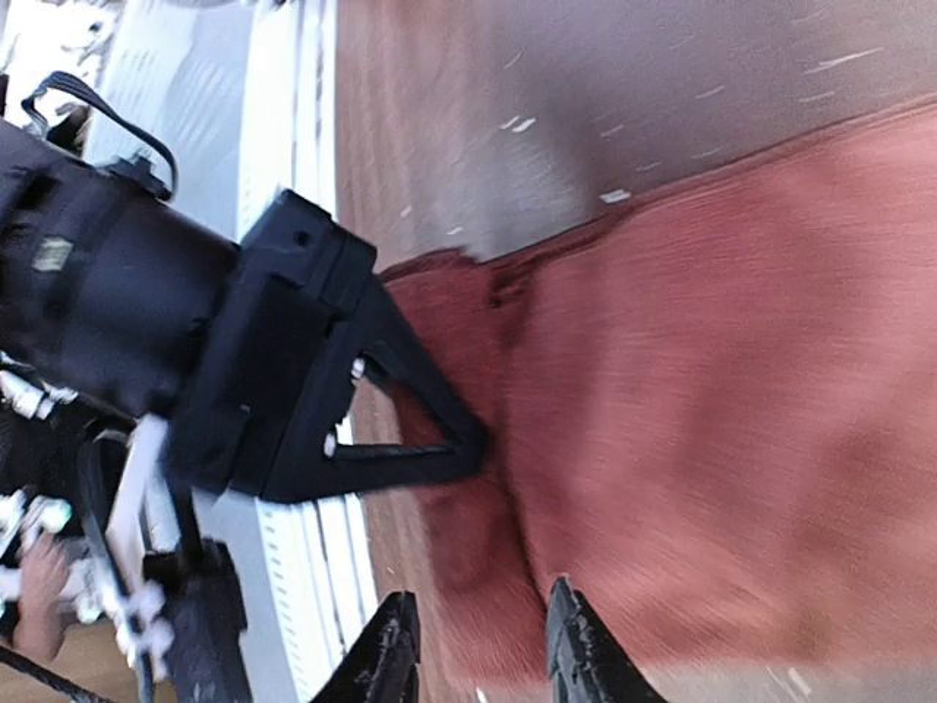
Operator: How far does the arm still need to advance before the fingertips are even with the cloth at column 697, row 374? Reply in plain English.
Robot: For the fingertips to be even with the cloth at column 697, row 374, the arm must advance 6.1 centimeters.
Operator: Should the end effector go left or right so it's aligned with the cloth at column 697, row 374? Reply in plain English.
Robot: Relative to the gripper, the cloth at column 697, row 374 is on the right.
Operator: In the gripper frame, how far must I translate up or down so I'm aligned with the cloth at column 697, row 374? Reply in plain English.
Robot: In the gripper frame, the vertical correction needed to align with the cloth at column 697, row 374 is 2.5 centimeters up.
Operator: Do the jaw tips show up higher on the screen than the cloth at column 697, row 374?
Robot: No.
